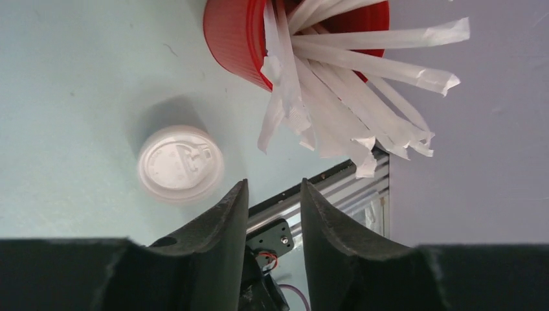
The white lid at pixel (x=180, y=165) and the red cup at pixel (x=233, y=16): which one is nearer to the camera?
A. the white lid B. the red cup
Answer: B
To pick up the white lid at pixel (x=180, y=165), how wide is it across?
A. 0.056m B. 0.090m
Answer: B
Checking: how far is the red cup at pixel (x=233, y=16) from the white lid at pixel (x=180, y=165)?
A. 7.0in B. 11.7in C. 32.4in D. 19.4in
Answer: A
